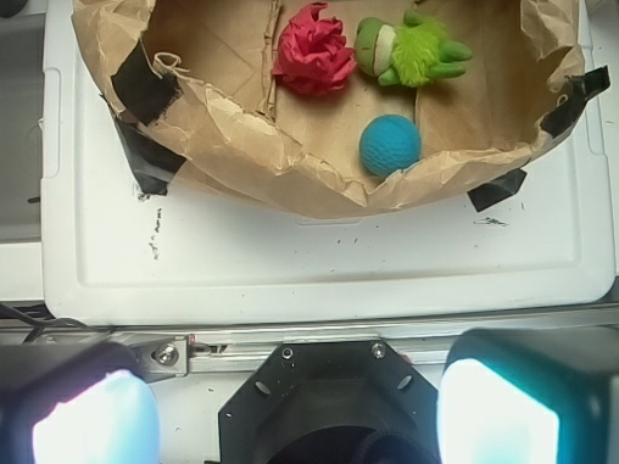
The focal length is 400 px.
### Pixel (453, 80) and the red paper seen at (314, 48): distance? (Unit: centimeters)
10.9 cm.

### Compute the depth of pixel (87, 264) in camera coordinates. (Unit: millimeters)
277 mm.

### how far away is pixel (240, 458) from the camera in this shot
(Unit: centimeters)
25.8 cm.

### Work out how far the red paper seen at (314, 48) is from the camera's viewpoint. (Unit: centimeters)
24.4 cm.

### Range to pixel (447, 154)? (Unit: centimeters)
16.4 cm.

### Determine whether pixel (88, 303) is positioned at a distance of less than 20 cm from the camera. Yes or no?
No.

